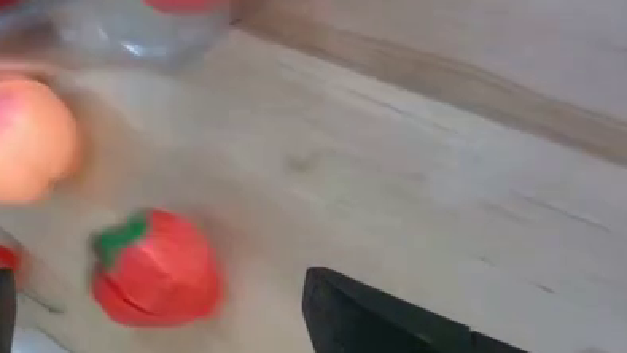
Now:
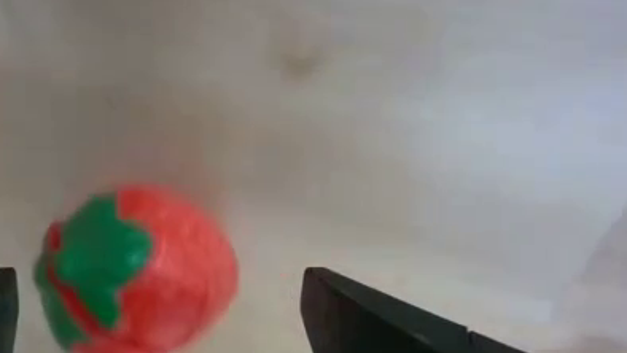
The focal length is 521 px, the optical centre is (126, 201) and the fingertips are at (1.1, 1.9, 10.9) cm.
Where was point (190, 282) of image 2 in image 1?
[176, 270]
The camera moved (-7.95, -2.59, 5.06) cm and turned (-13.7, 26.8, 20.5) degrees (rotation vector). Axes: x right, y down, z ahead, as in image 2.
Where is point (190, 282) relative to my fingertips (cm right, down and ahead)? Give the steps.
Match in image 1: (176, 270)
Lens distortion: small
Corrected for the turn = (176, 270) rotated by (13.7, -26.8, -20.5) degrees = (-73, 168)
Shift in x = -73 - 190 = -263 px
Pixels from centre = -73 - 126 = -199 px
Depth = (focal length * move right - pixels from centre * move ahead) / shift = (521 * (-7.95) - (-199) * 5.06) / (-263) = (-4141.95 - (-1006.94)) / (-263) = -3135.01 / (-263) = 11.9 cm
Right of the camera = (x - centre x) * depth / focal length = (190 - 126) * 11.9 / 521 = 1.5 cm
Down from the camera = (y - centre y) * depth / focal length = (282 - 201) * 11.9 / 521 = 1.9 cm
From the fingertips = (right, down, depth) - fingertips = (1.5, 1.9, 11.9) - (1.1, 1.9, 10.9) = (0.4, 0.0, 1.0) cm
Between the fingers? maybe
